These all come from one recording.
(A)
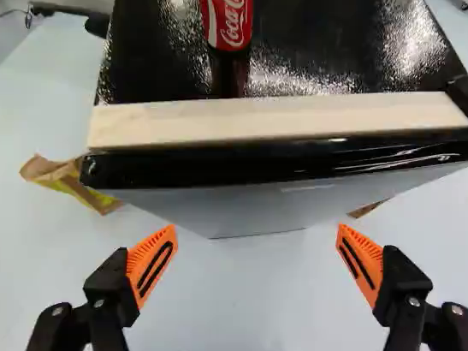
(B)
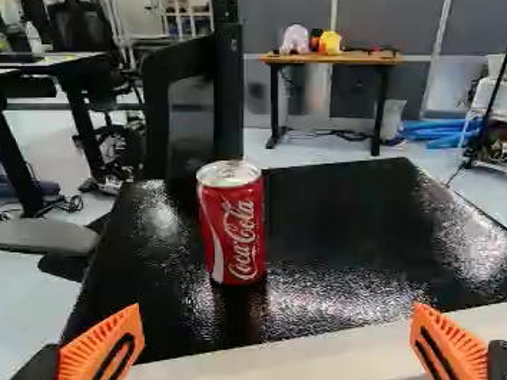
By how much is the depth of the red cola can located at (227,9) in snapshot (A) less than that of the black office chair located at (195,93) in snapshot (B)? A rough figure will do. 45 cm
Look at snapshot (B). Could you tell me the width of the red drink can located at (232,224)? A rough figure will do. Approximately 6 cm
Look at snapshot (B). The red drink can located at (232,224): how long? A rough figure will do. Approximately 11 cm
